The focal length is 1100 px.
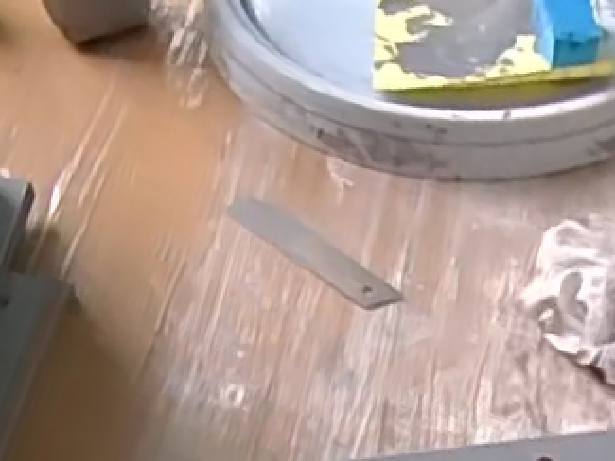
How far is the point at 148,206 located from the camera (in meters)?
0.562

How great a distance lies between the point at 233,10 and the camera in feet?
2.019

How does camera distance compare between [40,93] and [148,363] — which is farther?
[40,93]

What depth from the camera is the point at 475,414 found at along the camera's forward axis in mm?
470

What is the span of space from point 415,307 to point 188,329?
0.106 m

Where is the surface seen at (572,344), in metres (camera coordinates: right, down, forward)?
(0.118, 0.051, 0.487)

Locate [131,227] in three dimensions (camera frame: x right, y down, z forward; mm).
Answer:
(-88, -1, 551)

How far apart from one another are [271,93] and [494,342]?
187 millimetres

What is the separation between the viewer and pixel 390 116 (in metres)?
0.552

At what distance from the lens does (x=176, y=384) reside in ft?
1.597

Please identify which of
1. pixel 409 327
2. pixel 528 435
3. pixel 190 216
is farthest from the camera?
pixel 190 216

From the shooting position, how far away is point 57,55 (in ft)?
2.177

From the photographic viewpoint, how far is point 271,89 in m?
0.586

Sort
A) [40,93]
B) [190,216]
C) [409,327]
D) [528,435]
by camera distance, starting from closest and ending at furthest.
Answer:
[528,435], [409,327], [190,216], [40,93]

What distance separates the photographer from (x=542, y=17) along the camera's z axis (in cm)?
59.2

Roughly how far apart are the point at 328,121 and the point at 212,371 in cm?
15.4

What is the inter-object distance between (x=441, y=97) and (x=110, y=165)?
0.176 metres

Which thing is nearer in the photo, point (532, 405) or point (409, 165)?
point (532, 405)

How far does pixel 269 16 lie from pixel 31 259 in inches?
7.84

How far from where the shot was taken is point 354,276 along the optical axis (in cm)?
52.6

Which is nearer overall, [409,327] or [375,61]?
[409,327]

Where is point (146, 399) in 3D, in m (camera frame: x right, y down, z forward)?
(-0.071, 0.075, 0.487)
